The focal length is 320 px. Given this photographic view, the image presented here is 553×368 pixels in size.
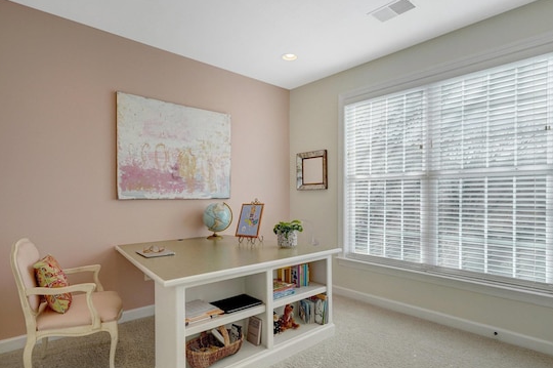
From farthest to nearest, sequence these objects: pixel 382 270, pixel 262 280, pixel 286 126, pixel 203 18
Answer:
1. pixel 286 126
2. pixel 382 270
3. pixel 203 18
4. pixel 262 280

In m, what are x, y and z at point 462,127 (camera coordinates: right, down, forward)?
(1.60, -0.48, 2.84)

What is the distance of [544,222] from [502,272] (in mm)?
484

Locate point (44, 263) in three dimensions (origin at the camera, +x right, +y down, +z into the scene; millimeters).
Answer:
(-1421, 490, 1951)

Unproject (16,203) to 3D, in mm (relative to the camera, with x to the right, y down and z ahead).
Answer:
(-1965, 149, 2429)

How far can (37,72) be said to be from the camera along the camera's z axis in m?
2.56

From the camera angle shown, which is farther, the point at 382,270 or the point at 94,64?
the point at 382,270

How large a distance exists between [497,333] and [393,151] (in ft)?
5.91

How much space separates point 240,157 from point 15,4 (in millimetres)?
2313

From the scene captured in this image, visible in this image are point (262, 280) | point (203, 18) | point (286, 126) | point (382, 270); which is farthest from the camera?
point (286, 126)

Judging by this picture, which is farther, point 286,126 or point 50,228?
point 286,126

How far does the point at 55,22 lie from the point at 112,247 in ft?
6.26

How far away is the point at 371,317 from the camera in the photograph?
304cm

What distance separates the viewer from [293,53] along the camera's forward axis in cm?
336

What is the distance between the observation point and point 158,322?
6.31ft

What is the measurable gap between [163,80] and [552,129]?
330 centimetres

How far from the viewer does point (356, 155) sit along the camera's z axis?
12.0 feet

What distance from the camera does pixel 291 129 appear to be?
4417 mm

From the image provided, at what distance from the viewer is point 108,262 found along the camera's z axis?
2.83 meters

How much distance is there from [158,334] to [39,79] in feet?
7.13

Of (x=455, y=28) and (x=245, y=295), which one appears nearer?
(x=245, y=295)

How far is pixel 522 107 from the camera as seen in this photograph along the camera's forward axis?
2.52m

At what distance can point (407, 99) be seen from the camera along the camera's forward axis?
10.7 ft
